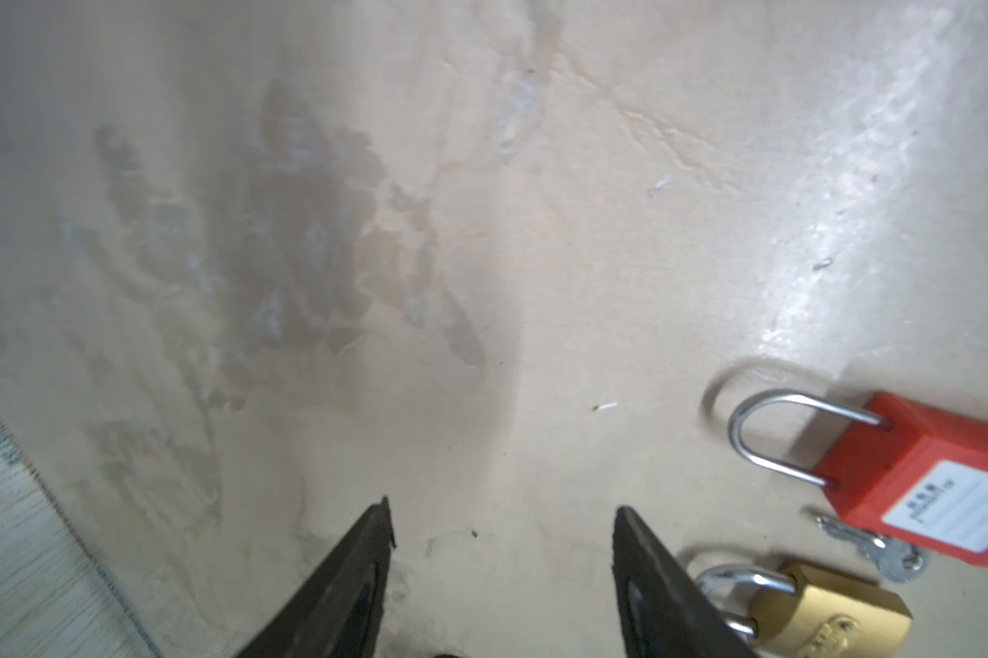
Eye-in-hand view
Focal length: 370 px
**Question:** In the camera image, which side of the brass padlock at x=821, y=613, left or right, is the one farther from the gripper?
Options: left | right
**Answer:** right

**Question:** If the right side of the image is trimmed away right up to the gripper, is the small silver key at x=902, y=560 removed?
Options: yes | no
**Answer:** yes

